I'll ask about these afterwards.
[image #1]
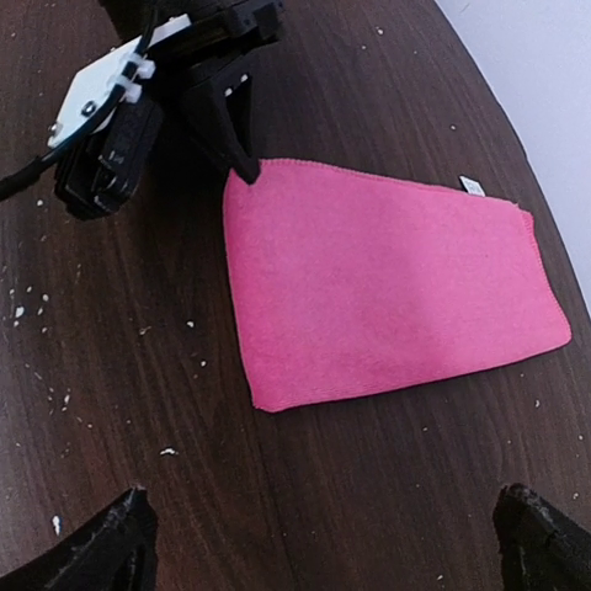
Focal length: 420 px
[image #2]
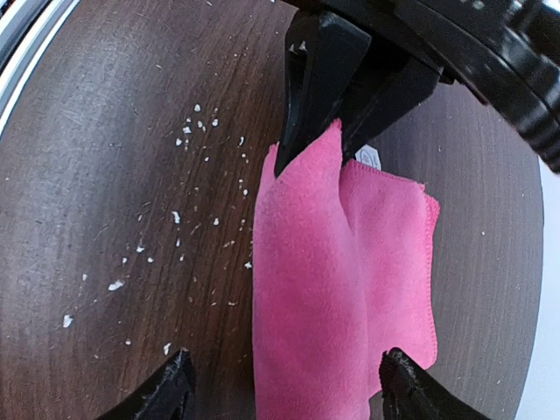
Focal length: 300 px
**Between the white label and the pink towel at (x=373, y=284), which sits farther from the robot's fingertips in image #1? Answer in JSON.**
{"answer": "white label"}

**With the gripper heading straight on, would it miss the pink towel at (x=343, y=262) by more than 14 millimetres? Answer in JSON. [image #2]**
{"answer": true}

